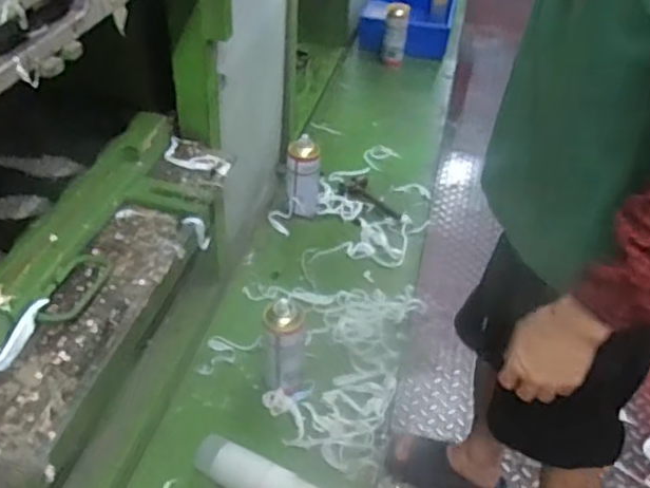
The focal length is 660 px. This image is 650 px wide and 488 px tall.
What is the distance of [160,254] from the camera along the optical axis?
2.565 ft

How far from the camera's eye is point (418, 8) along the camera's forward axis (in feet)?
8.06

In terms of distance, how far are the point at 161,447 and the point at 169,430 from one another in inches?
1.18

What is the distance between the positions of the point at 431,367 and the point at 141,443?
0.83 meters

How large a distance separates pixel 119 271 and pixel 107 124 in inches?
11.33

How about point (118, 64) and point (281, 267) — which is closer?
point (118, 64)

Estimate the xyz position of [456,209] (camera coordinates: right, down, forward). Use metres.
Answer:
(0.419, -0.110, 2.118)

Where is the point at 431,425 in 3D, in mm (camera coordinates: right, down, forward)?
(228, 391, 1429)

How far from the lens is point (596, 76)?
2.374 feet

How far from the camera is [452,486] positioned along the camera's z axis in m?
1.38

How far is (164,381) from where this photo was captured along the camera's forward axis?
997 millimetres

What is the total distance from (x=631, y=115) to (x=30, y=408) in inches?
25.94

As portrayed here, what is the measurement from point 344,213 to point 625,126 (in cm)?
74.0

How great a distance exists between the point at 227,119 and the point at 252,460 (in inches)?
24.90

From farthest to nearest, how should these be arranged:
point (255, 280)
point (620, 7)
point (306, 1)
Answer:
point (306, 1)
point (255, 280)
point (620, 7)

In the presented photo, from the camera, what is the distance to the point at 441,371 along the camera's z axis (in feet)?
5.13

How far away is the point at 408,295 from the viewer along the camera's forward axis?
1164 millimetres

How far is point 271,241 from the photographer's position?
1.28 m

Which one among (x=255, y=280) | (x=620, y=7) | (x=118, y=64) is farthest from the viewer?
(x=255, y=280)

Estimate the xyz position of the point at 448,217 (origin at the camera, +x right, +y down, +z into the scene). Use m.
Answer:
(0.390, -0.085, 2.089)

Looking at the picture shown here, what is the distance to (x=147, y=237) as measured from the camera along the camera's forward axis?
2.637ft

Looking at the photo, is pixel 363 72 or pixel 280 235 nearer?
pixel 280 235

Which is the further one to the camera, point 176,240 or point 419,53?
point 419,53
